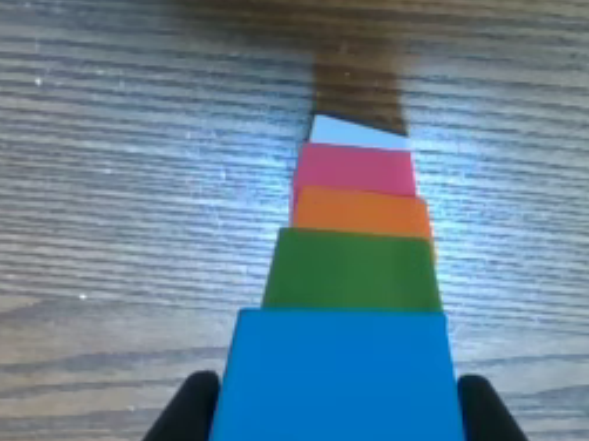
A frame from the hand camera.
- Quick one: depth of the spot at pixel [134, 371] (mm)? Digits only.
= 239
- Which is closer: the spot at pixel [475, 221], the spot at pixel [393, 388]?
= spot at pixel [393, 388]
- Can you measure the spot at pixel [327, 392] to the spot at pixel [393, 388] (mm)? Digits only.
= 7
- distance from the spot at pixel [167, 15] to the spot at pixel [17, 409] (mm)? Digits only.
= 135
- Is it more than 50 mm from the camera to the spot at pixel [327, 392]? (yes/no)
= Yes
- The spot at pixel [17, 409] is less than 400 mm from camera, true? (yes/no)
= Yes
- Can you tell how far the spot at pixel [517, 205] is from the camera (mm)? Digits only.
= 207
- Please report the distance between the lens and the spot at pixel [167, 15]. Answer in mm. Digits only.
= 194
